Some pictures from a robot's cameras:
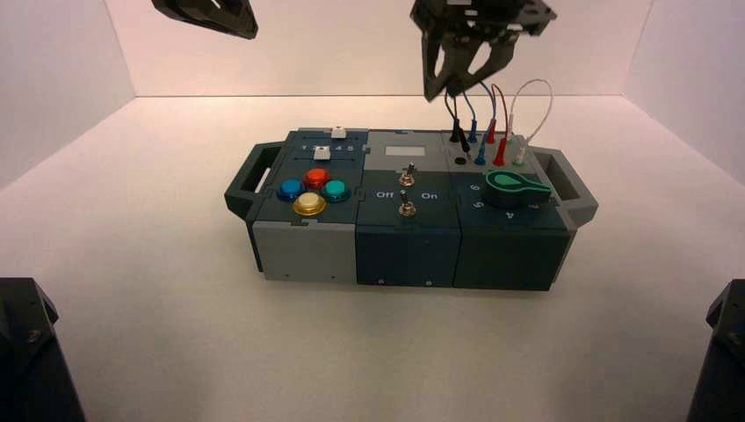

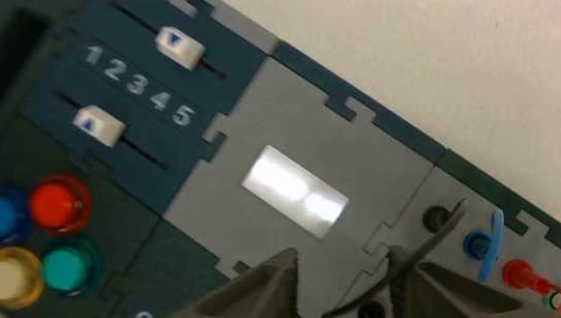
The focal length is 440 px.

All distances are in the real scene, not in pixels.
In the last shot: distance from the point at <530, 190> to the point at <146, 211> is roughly 9.4 inches
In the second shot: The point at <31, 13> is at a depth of 10.0 inches.
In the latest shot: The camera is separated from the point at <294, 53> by 8.9 inches.
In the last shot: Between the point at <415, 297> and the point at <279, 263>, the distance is 1.5 inches.
